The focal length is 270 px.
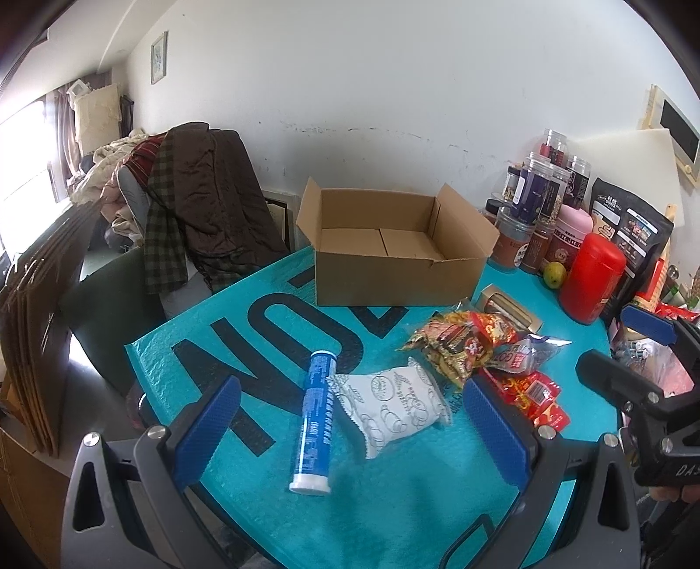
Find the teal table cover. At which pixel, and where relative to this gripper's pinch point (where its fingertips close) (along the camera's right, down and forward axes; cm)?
[271, 333], offset (-9.5, 1.2, 19.3)

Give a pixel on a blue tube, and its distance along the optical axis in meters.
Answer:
(316, 416), 0.218 meters

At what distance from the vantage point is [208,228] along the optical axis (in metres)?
0.723

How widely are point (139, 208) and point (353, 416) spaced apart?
757 mm

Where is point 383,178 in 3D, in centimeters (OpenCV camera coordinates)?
(10.4, -34.8, 73.6)

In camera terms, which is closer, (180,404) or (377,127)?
(180,404)

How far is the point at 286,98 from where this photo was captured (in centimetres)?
73.7

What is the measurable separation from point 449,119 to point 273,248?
2.336ft

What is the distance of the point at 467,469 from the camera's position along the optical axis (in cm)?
20.0

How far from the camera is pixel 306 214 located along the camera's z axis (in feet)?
1.115

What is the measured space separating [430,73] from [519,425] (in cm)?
74.9

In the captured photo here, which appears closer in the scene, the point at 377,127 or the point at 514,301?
the point at 514,301

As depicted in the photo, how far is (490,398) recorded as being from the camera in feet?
0.286

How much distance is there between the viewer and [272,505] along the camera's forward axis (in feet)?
0.556

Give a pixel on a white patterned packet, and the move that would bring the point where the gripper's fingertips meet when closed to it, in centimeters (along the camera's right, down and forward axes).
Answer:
(392, 405), offset (3.8, 6.1, 8.9)

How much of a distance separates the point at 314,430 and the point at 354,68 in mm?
854

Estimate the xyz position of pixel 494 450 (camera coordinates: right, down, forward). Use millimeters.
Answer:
(52, 55, 73)

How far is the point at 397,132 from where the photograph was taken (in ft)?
2.078

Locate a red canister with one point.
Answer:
[591,276]

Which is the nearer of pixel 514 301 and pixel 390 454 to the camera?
pixel 390 454

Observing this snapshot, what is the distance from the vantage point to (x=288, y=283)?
39.8 cm

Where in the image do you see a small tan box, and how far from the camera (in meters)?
(510,307), 0.326 meters
